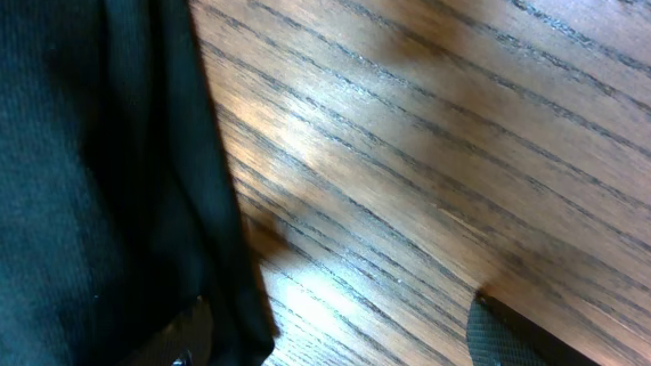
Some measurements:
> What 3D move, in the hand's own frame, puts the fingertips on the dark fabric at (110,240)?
0.055m to the left, 0.021m up and 0.002m forward.
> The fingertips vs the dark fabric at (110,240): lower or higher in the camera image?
Lower.
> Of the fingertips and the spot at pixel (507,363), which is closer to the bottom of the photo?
The spot at pixel (507,363).
